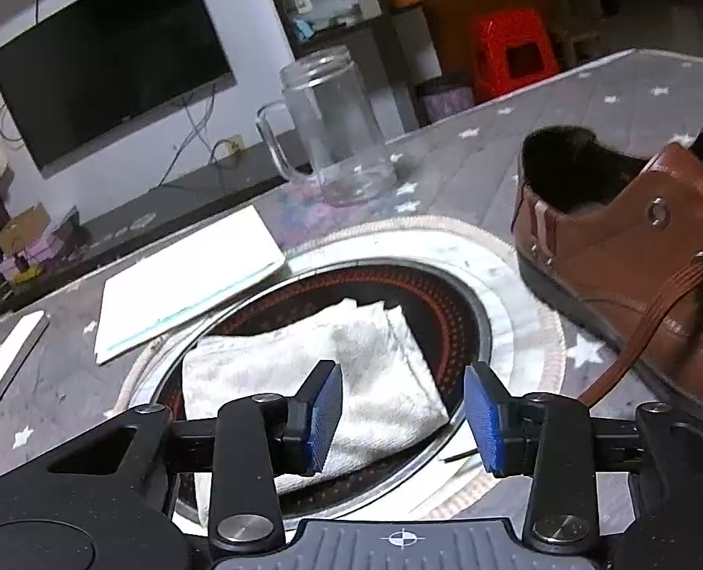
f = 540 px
the spot at pixel (x=653, y=38) or the spot at pixel (x=245, y=97) in front: The spot at pixel (x=245, y=97)
the spot at pixel (x=399, y=343) / the spot at pixel (x=653, y=38) distance: 3.71 m
the spot at pixel (x=129, y=16) depth from viewpoint: 2.02 m
depth margin the spot at pixel (x=123, y=140) over the spot at pixel (x=433, y=434): 2.06 m
range delta the spot at pixel (x=212, y=236) minus the spot at pixel (x=399, y=343): 0.27 m
distance between the spot at pixel (x=433, y=434) and the spot at pixel (x=129, y=16): 2.40 m
